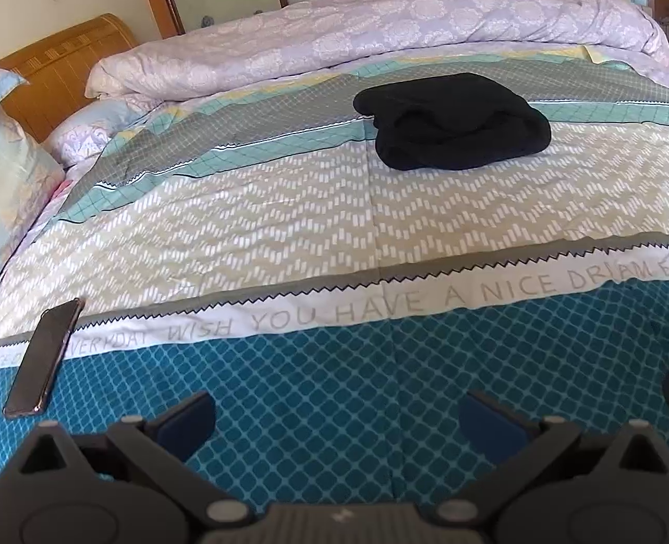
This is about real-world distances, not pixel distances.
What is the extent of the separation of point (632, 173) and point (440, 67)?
45.3 centimetres

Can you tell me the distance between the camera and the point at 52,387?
0.962ft

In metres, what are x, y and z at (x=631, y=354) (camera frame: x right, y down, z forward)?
(0.196, 0.050, 0.197)

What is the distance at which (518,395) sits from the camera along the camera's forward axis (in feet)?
0.66

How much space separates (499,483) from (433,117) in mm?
377

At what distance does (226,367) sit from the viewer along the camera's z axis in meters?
0.27

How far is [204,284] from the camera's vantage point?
0.35 meters

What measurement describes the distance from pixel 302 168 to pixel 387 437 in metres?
0.36

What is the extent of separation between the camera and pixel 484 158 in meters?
0.39

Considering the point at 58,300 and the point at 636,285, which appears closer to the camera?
the point at 636,285

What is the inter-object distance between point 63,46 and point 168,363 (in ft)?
5.07

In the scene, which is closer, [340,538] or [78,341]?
[340,538]

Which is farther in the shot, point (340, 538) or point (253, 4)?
point (253, 4)

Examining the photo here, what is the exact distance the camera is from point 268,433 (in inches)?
8.64

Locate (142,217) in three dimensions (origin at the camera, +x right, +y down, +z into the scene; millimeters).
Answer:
(-264, -80, 488)

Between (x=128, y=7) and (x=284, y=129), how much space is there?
183.6 cm

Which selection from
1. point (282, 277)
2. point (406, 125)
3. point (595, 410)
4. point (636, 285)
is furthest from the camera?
point (406, 125)

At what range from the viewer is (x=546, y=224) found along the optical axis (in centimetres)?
30.8

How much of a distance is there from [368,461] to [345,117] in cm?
51.1

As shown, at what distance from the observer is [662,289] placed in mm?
230

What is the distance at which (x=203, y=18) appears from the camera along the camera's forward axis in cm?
182.6

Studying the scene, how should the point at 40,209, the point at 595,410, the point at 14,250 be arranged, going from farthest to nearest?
the point at 40,209
the point at 14,250
the point at 595,410

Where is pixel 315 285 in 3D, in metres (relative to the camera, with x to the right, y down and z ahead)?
(-0.015, 0.011, 0.311)
